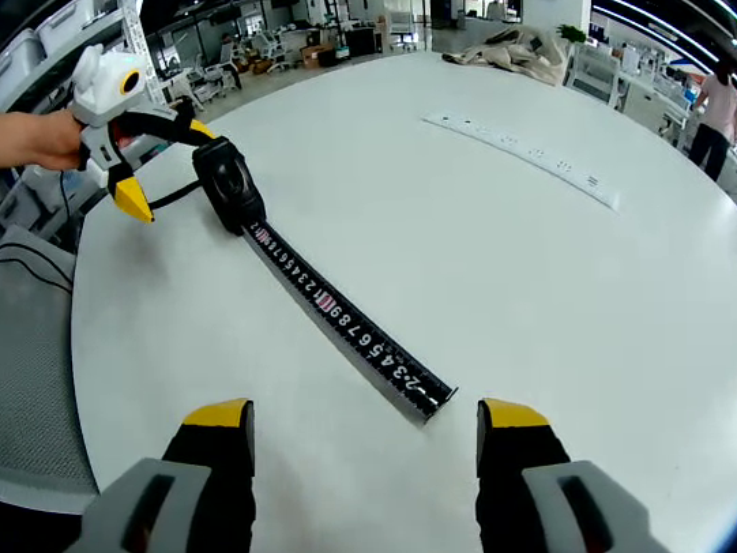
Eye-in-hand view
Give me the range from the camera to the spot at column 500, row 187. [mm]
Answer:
roughly 270 millimetres
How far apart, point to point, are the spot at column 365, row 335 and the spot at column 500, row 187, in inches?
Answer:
roughly 8.4 inches
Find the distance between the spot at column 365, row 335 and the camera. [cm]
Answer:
roughly 17.7 centimetres
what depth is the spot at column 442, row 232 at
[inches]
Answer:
roughly 9.4 inches
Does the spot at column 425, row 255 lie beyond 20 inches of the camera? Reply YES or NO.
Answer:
NO
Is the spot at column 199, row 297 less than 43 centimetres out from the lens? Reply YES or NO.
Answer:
YES
